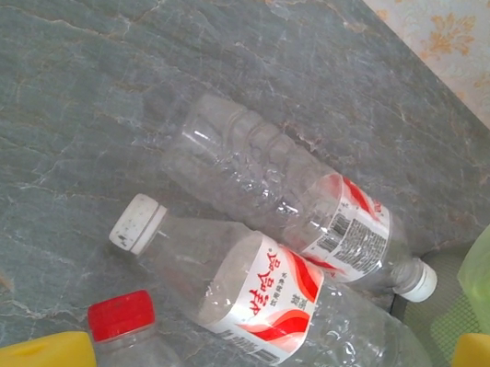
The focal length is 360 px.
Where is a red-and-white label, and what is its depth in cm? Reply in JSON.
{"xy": [267, 321], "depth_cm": 19.8}
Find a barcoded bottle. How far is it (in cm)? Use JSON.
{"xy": [239, 283], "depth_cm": 19.5}
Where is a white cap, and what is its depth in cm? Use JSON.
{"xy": [136, 226], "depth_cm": 18.9}
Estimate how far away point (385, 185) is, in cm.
35.3
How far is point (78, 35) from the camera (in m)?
0.25
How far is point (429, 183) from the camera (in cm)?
38.6
